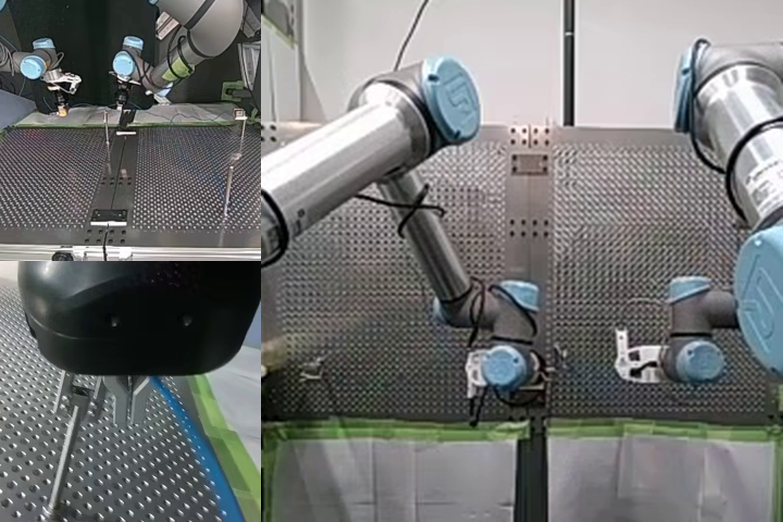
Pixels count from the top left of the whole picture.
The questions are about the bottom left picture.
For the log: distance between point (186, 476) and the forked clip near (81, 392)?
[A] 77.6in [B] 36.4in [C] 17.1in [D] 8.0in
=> D
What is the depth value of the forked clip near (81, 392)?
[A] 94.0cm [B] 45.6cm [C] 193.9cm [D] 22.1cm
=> D
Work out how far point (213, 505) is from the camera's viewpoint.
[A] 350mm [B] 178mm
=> A
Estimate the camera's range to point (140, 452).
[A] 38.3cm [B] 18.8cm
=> A
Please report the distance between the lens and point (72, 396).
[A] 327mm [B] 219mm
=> B
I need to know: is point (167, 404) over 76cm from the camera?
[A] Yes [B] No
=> B
